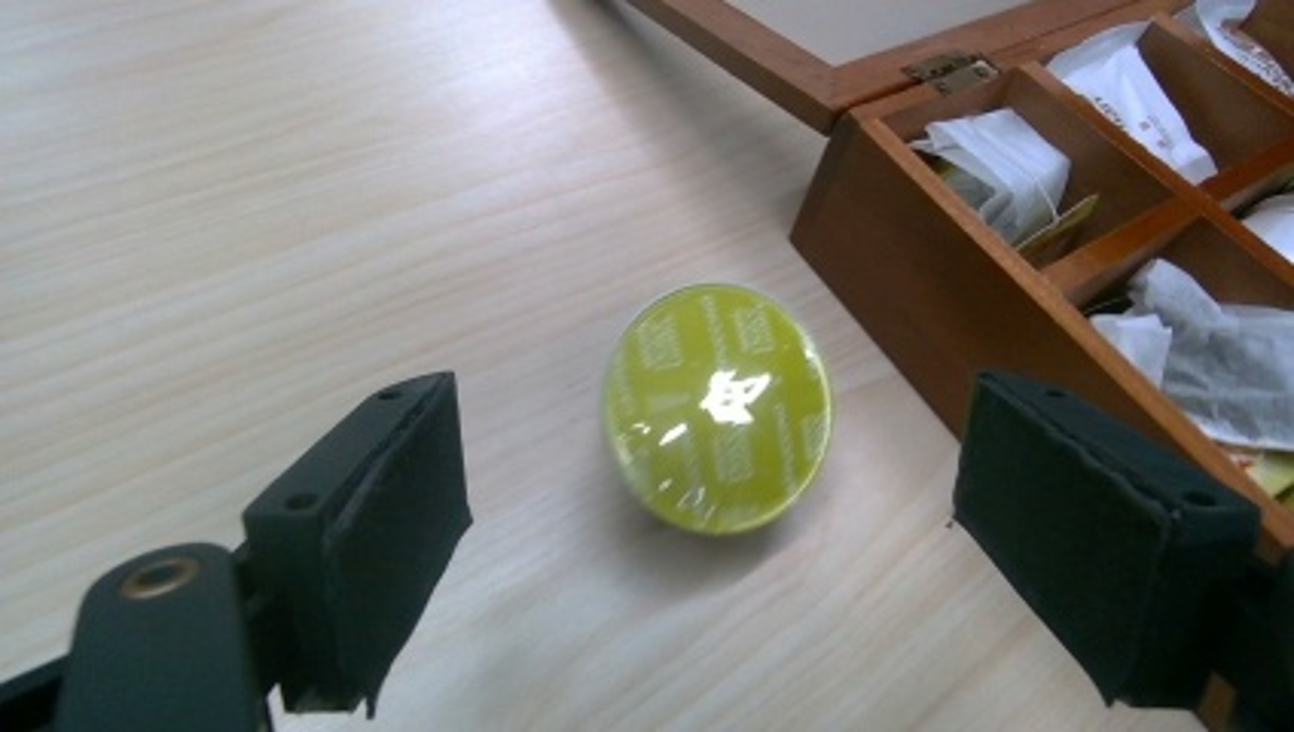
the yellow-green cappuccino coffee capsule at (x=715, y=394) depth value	13.5 centimeters
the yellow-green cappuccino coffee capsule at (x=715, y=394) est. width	4.8 centimeters
